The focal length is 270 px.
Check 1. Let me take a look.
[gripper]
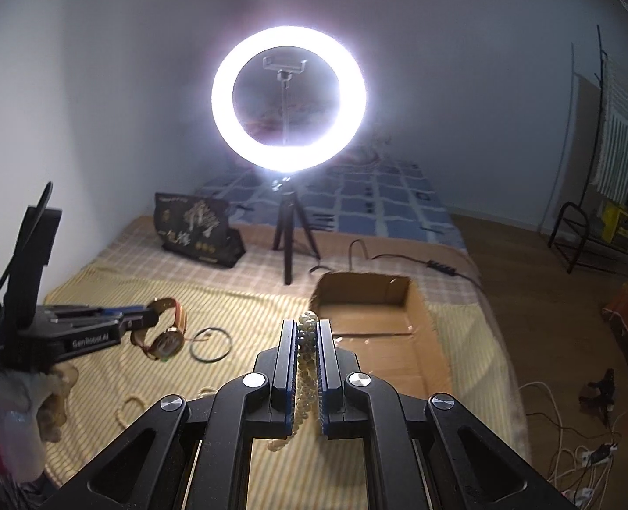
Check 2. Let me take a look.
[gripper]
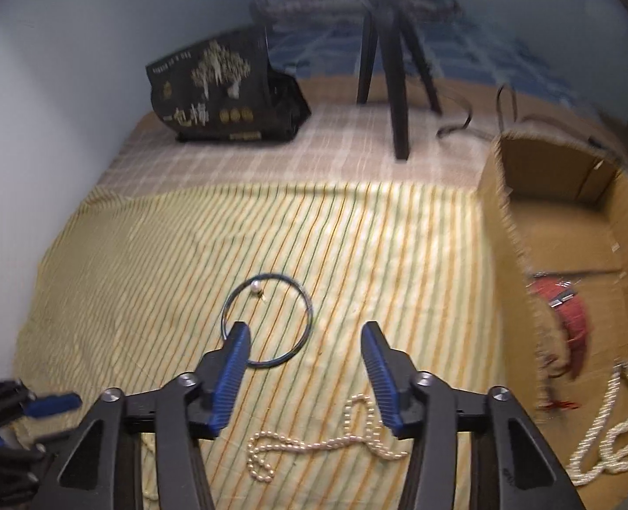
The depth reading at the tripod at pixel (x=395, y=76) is 8.2 in.
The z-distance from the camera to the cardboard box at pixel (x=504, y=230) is 4.9 in.
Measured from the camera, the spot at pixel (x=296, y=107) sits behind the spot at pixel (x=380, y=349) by 7.9 in.
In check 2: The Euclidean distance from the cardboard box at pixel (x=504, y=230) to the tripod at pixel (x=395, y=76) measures 7.0 in.
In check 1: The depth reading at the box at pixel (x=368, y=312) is 17.9 in.
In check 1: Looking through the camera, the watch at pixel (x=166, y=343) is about 7.5 in away.
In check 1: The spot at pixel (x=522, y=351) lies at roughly 29.2 in from the camera.
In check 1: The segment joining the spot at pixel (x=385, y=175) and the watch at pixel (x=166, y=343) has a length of 48.2 in.
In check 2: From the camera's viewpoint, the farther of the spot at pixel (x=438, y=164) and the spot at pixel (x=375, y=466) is the spot at pixel (x=438, y=164).
